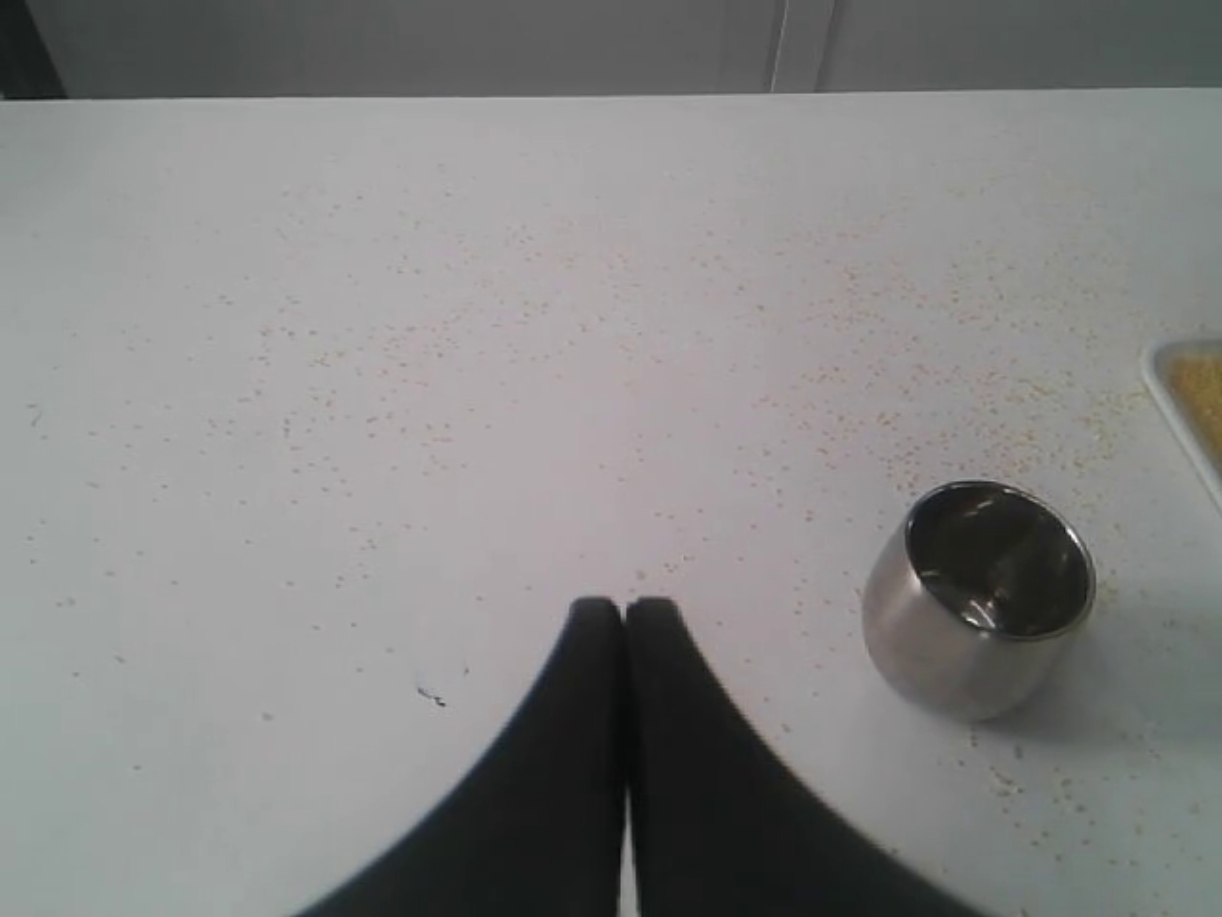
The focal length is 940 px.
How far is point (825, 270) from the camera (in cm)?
55.2
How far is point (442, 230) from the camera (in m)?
0.57
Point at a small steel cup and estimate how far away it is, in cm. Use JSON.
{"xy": [978, 593], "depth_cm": 39.2}
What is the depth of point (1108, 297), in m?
0.54
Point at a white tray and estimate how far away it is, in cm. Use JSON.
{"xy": [1156, 358], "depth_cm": 49.7}
